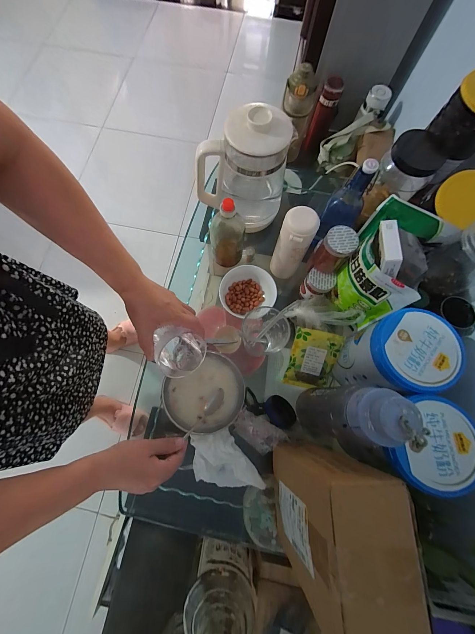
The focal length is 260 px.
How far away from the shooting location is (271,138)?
463mm

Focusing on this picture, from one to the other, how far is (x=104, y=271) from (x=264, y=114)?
0.39m

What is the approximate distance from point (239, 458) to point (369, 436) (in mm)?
280

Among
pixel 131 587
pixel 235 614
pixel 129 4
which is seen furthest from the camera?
pixel 129 4

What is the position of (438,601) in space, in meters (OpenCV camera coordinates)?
(0.239, 0.341, 0.310)

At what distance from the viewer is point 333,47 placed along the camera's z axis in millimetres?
852

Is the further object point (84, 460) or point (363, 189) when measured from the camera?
point (363, 189)

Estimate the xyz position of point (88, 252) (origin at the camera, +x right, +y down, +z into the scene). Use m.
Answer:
(-0.202, -0.088, 0.340)

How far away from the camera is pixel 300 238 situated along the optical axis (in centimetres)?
47.3

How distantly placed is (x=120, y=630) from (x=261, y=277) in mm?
1011

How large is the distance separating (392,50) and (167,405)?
46.68 inches

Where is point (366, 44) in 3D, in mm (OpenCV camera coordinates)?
(390, -829, 825)

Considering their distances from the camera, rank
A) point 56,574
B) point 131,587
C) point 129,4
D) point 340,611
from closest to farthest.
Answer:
point 340,611 → point 131,587 → point 56,574 → point 129,4

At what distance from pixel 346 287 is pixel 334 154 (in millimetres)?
605

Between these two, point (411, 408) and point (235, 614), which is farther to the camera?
point (235, 614)

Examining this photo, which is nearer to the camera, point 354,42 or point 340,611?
point 340,611

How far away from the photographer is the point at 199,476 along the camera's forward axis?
1.600 feet

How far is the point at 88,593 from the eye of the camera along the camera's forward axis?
0.84 meters

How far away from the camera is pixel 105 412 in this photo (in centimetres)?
93.0

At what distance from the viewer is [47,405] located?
0.57m

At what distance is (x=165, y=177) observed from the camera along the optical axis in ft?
4.96

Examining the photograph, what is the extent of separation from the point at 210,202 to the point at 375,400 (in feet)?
1.83

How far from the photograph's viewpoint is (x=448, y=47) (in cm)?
77.7
